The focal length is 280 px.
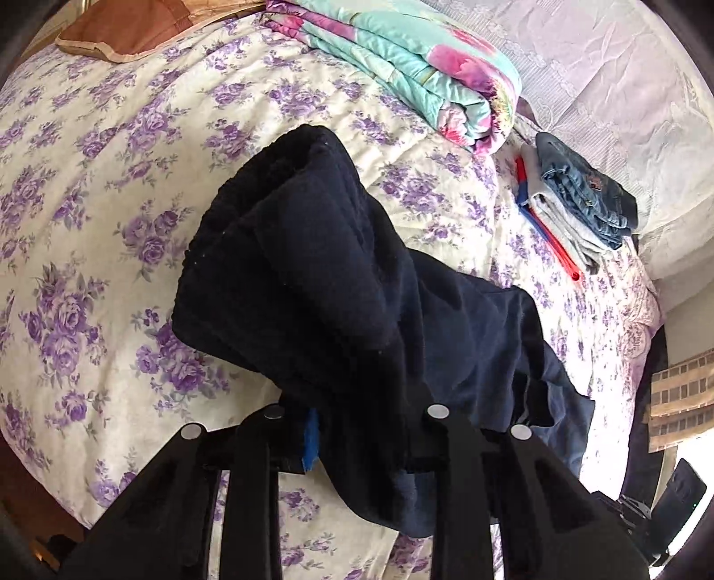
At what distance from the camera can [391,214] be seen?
0.768ft

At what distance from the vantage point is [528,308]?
0.260 meters

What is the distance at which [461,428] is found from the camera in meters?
0.071

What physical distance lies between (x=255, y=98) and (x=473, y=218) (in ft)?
0.877

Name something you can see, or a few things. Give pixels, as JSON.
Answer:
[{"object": "dark navy pants", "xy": [357, 290]}, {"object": "bed", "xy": [90, 222]}]

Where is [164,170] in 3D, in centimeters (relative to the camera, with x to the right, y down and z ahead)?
(-14.4, -9.3, 15.6)

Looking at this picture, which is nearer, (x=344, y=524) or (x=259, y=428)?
(x=259, y=428)

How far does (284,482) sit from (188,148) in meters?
0.250

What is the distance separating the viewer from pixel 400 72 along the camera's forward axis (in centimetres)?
29.2

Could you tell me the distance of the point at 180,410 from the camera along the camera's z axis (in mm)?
123

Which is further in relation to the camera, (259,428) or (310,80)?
(310,80)

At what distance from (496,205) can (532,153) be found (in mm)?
224

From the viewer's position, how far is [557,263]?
0.391 metres

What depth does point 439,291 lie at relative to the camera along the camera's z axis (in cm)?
20.0

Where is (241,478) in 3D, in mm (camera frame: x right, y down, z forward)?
(-28, 45, 52)

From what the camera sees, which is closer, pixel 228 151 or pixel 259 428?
pixel 259 428

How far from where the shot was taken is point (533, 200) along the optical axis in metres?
0.351

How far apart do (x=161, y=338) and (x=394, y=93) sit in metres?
0.406
